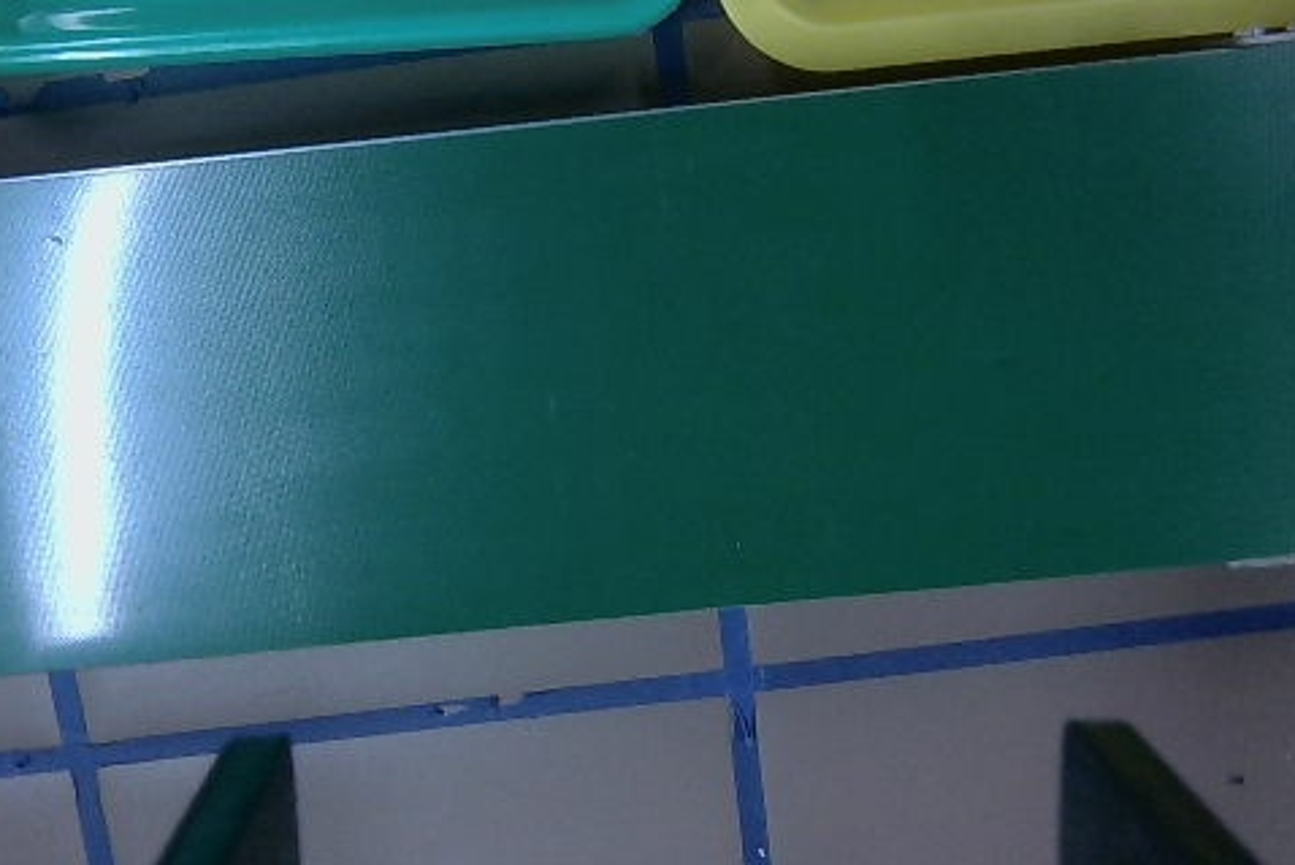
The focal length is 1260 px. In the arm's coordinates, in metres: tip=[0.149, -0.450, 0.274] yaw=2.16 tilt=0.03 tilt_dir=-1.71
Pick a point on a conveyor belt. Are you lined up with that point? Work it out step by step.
Conveyor belt: pixel (572, 383)
Going straight down, the gripper lands at: (637, 435)
Gap right in the image ≈ -0.019 m
Gap up in the image ≈ 0.015 m
Image right, in the arm's axes = (cos(yaw), sin(yaw)) = (cos(2.16), sin(2.16)) = (-0.556, 0.831)
Image up, in the arm's axes = (-sin(yaw), cos(yaw)) = (-0.831, -0.556)
Move = gap right × image right + gap up × image up = -0.019 × (-0.556, 0.831) + 0.015 × (-0.831, -0.556) = (-0.002, -0.024) m
New position = tip + move = (0.149, -0.450) + (-0.002, -0.024) = (0.147, -0.474) m
Length of the move = √((-0.002)² + (-0.024)²) = 0.024 m
Lined up (within 0.02 m)? 0.024 ≥ 0.02, so no
